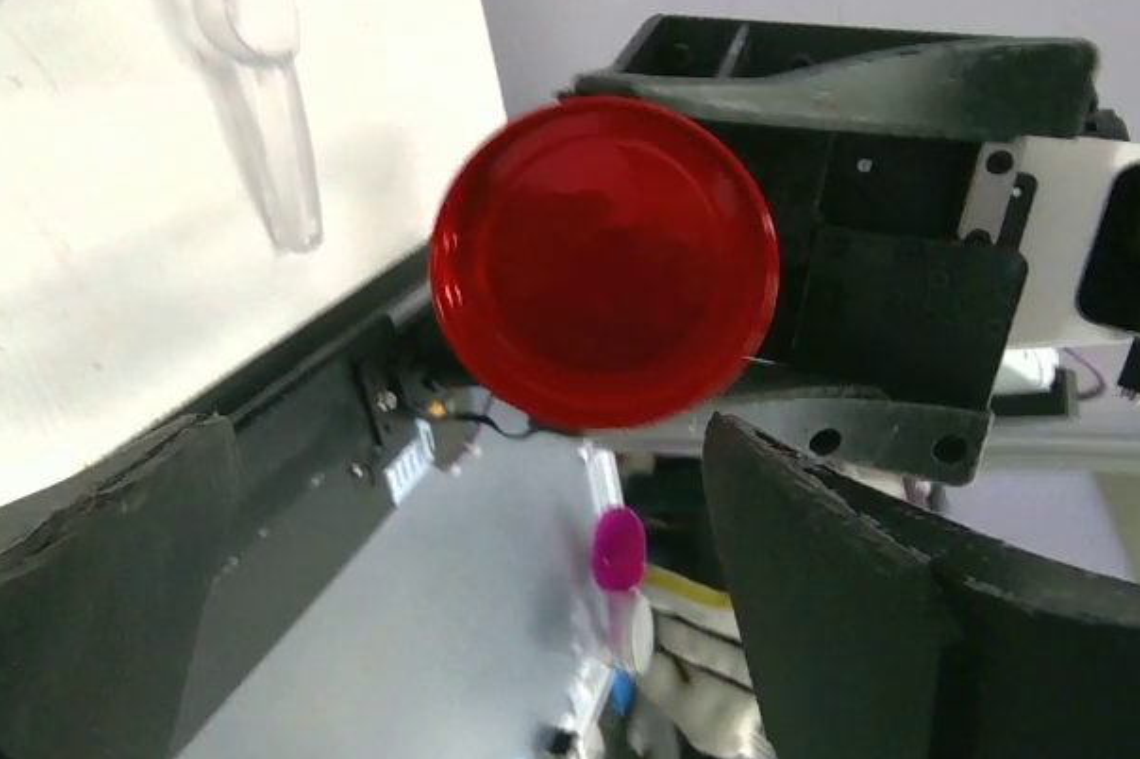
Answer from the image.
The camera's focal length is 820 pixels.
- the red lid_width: 6.9 cm.
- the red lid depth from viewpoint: 16.9 cm.
